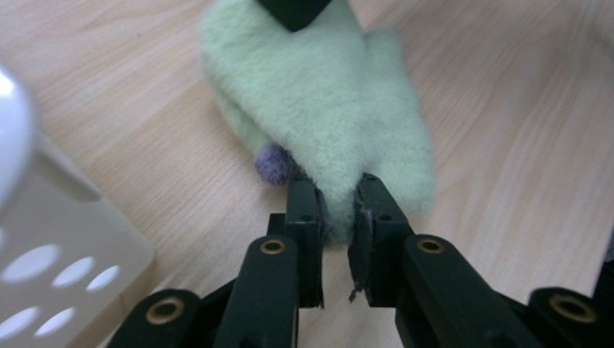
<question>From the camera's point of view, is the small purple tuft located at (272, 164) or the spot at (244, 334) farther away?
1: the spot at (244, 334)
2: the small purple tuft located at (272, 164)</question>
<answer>2</answer>
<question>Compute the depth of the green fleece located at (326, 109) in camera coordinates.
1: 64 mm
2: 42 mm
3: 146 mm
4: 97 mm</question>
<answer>4</answer>
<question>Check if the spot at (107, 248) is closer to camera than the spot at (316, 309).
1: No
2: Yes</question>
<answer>2</answer>
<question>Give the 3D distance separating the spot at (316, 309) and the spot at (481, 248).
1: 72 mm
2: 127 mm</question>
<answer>1</answer>
